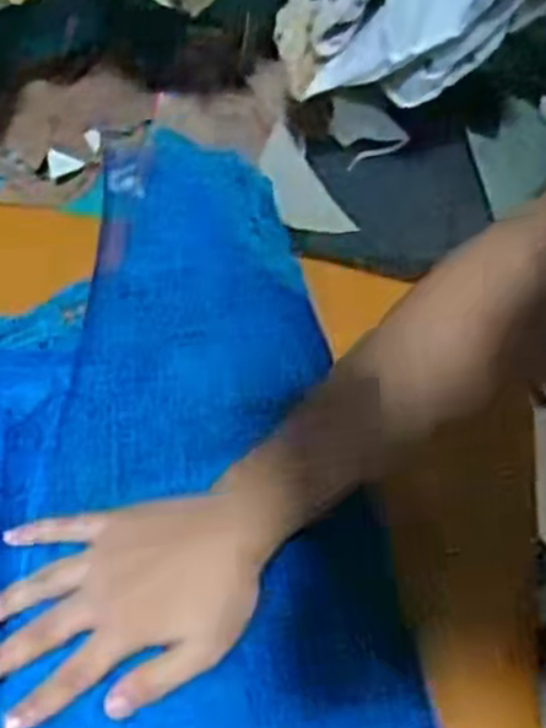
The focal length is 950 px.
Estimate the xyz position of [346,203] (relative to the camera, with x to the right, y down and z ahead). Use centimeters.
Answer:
(6.3, -14.2, 84.9)

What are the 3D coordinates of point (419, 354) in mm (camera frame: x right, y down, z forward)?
(68, -5, 460)

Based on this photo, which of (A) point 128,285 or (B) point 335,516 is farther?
(A) point 128,285

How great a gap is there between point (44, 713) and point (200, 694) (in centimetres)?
7.7

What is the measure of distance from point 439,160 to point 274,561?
522 mm

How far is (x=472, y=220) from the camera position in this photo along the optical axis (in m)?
0.85

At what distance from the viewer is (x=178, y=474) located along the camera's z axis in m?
0.52

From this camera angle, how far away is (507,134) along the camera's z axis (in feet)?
2.88

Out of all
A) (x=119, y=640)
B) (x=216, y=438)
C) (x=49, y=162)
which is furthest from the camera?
(x=49, y=162)

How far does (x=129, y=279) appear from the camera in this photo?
0.55 metres

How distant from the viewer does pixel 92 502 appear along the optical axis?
50.3 cm

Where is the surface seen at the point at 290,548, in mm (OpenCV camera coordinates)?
(8, 91, 475)

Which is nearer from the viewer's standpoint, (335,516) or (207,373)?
(335,516)

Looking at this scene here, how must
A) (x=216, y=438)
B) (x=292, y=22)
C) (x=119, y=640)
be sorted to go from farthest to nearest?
(x=292, y=22) → (x=216, y=438) → (x=119, y=640)

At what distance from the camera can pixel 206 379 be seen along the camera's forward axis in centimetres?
54.0

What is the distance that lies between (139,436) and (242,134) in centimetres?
41.3

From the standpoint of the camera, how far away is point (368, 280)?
69.7 centimetres

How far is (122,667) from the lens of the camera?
1.523 ft

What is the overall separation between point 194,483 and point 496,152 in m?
0.50

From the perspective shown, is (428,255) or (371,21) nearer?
(371,21)

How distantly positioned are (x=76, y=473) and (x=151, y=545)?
0.205 ft

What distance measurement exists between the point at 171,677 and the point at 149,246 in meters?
0.25

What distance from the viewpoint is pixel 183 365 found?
21.27 inches
